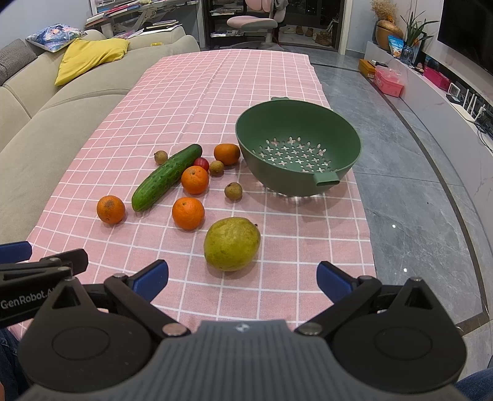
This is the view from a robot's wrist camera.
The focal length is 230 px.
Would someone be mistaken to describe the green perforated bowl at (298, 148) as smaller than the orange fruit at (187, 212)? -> Yes.
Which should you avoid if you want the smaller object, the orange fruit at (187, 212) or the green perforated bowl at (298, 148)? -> The green perforated bowl.
